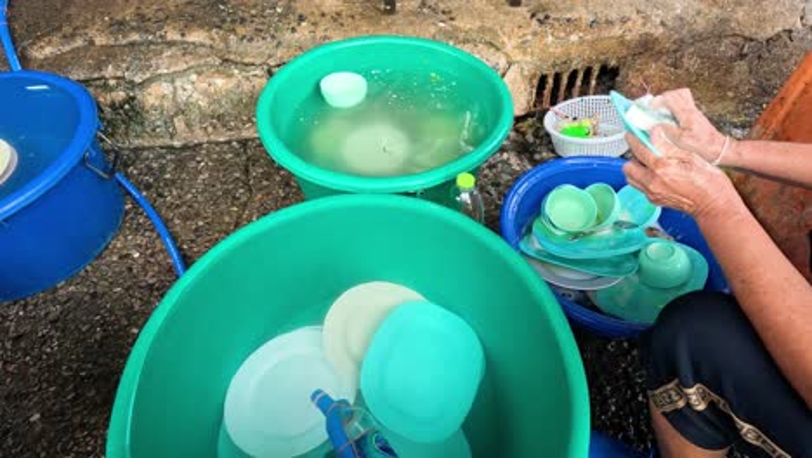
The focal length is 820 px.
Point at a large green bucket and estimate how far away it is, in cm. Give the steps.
Location: (394, 65)
Opposite edges: (257, 117), (510, 101)
Apparent size = sqrt((510 - 257)^2 + (117 - 101)^2) = 254 px
Actual size: about 52.3 cm
Depth = focal length * actual size / apparent size = 820 * 52.3 / 254 = 168.8 cm
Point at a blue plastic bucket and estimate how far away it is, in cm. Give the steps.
Location: (583, 177)
Opposite edges: (519, 177), (724, 290)
Apparent size = sqrt((724 - 519)^2 + (290 - 177)^2) = 234 px
Actual size: about 50.2 cm
Depth = focal length * actual size / apparent size = 820 * 50.2 / 234 = 175.9 cm
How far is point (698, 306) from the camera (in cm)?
126.5
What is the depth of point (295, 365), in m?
1.490
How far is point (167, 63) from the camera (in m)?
1.905
